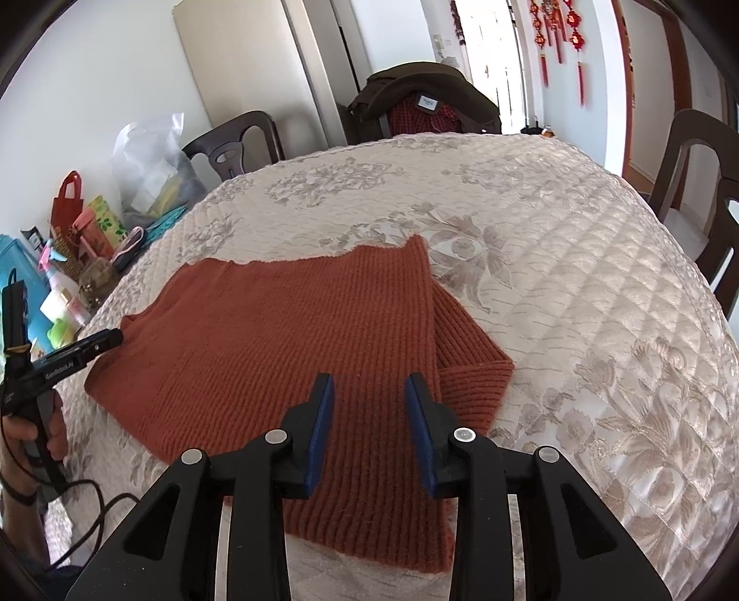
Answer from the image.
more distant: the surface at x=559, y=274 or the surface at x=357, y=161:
the surface at x=357, y=161
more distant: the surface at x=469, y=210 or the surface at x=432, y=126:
the surface at x=432, y=126
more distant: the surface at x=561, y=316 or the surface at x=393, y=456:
the surface at x=561, y=316
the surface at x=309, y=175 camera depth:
47.1 centimetres
